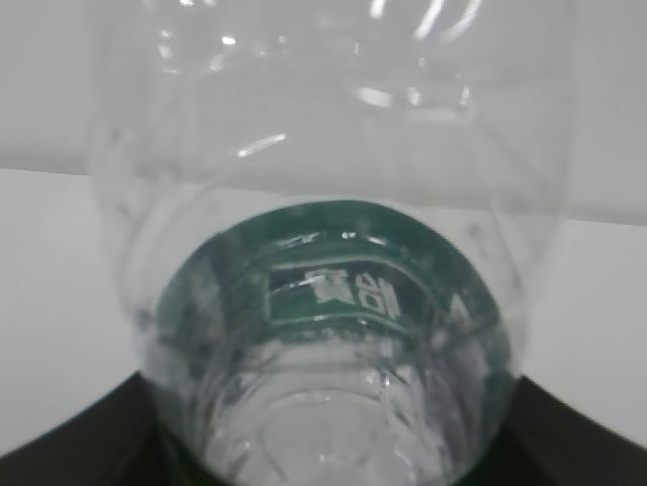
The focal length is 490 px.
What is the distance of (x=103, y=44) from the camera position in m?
0.36

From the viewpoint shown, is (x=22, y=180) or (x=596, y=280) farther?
(x=22, y=180)

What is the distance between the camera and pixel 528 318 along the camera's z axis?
0.992 feet

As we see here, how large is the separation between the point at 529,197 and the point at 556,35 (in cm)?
11.8

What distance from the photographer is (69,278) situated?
1.052 feet

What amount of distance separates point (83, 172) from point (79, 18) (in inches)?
5.36

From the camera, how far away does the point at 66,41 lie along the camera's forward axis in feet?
1.19

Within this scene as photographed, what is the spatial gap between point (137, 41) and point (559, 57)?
29.0 cm

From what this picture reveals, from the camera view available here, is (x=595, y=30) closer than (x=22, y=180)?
Yes

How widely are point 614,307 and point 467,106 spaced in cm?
16.3

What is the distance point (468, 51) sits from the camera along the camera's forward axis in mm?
337

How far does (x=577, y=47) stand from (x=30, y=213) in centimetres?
40.6

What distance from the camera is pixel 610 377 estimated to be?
26.8cm

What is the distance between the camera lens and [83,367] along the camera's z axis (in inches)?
10.47

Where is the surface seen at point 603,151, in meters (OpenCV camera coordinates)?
(0.206, -0.055, 0.373)

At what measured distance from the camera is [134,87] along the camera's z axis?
0.36m

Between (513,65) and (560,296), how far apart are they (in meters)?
0.16

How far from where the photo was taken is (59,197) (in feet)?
1.29

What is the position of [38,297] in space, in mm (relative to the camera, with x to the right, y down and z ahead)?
(-176, 44, 307)

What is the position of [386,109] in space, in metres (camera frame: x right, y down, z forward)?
(0.044, -0.084, 0.362)
